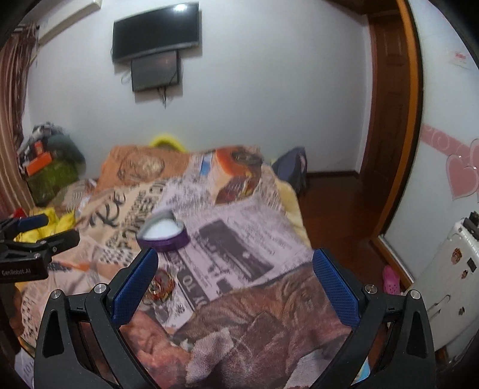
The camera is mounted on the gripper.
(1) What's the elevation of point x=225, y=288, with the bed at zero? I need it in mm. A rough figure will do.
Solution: 0
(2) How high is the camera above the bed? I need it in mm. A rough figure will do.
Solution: 230
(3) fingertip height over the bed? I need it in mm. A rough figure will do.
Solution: 137
